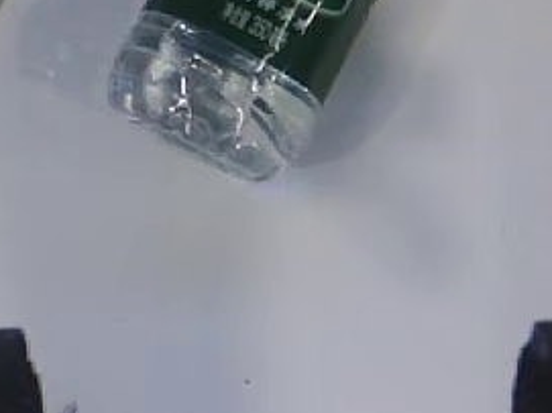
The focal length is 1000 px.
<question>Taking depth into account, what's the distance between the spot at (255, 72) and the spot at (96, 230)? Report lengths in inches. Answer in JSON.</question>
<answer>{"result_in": 3.5}</answer>
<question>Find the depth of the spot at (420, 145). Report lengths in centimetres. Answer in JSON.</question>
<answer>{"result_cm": 32.1}</answer>
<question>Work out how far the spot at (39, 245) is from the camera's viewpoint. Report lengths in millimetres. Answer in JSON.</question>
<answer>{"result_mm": 324}</answer>
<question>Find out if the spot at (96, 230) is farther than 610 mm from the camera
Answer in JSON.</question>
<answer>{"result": false}</answer>
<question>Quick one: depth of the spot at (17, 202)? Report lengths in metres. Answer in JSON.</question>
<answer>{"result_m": 0.325}</answer>
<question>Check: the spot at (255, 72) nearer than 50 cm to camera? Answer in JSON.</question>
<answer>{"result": true}</answer>
